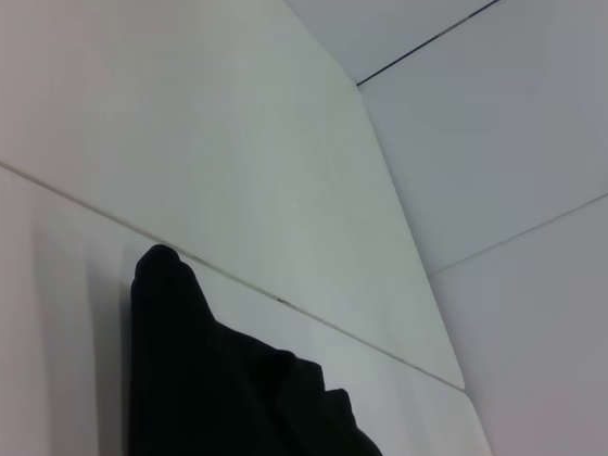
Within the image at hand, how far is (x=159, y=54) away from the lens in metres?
0.559

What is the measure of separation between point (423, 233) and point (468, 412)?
28.4 centimetres

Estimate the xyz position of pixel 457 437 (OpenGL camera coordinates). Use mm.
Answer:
(179, -245, -784)

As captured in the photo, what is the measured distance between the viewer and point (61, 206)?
0.366 meters

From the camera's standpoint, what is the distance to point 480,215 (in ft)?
3.249

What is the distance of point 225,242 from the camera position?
0.510 metres

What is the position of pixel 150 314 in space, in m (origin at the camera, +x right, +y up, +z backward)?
(-0.086, -0.048, -0.367)

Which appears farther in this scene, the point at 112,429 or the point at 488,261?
the point at 488,261

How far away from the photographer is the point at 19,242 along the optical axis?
12.86 inches

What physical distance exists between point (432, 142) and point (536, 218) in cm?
22.1

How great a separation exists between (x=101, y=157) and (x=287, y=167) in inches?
11.95

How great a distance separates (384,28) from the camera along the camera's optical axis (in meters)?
1.101

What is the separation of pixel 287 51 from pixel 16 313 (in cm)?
66.9

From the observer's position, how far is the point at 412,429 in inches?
26.41

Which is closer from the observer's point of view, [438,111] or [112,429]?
[112,429]

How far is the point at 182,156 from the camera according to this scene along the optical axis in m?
0.514

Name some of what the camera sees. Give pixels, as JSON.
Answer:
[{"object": "shirt", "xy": [227, 399]}]

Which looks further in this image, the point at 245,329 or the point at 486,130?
the point at 486,130
